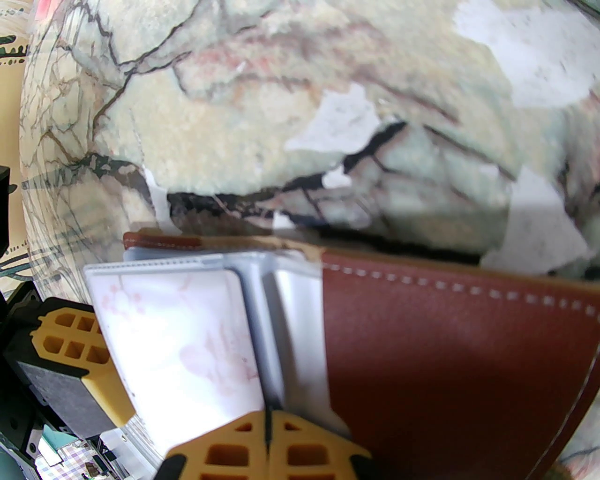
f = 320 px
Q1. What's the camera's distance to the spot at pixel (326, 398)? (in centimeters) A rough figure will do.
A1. 7 centimeters.

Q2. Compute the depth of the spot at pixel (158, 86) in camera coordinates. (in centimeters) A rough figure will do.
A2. 9 centimeters.

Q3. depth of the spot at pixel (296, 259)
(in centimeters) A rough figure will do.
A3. 7 centimeters.

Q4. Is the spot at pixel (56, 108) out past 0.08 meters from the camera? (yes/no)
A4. Yes.

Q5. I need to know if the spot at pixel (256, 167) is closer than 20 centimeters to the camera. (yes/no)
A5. Yes.

